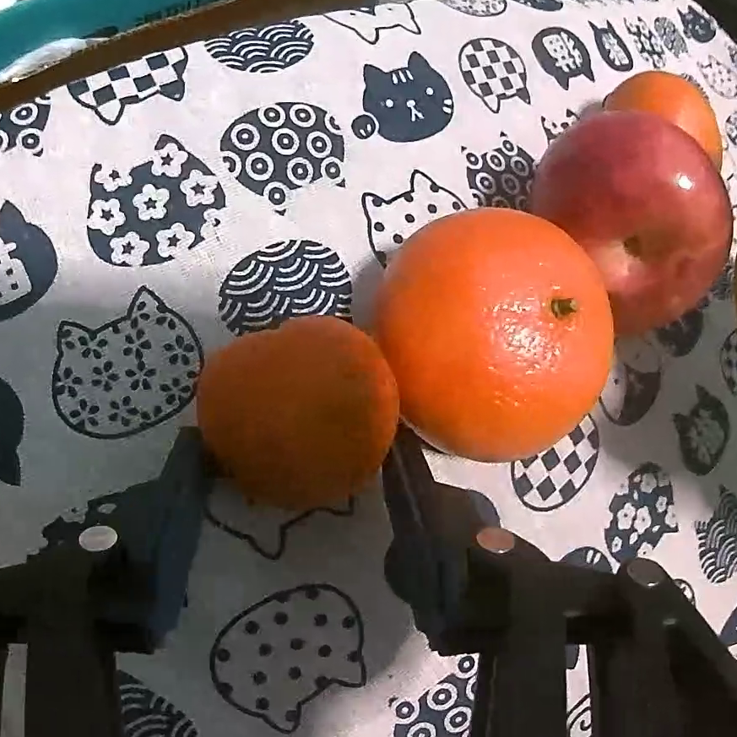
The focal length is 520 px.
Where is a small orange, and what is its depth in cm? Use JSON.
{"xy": [298, 406], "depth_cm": 9.9}
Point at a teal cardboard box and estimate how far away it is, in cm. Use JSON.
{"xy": [111, 2], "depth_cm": 23.7}
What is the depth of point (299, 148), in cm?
16.0
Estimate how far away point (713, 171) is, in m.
0.117
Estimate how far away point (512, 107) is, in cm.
19.3
